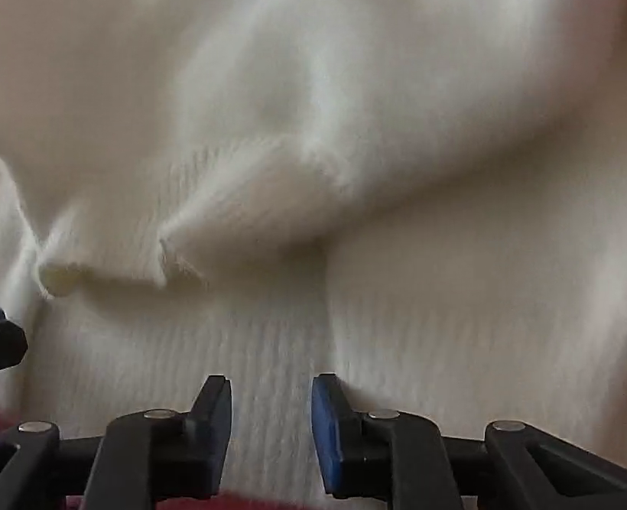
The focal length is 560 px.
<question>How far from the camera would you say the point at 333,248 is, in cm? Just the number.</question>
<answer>17.4</answer>
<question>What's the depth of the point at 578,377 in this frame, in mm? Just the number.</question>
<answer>130</answer>
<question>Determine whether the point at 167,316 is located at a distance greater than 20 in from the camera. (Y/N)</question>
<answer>N.</answer>
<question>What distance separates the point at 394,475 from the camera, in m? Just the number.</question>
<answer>0.078</answer>
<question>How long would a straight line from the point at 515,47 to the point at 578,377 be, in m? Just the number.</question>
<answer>0.088</answer>
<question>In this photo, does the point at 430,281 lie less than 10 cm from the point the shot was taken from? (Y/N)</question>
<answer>N.</answer>
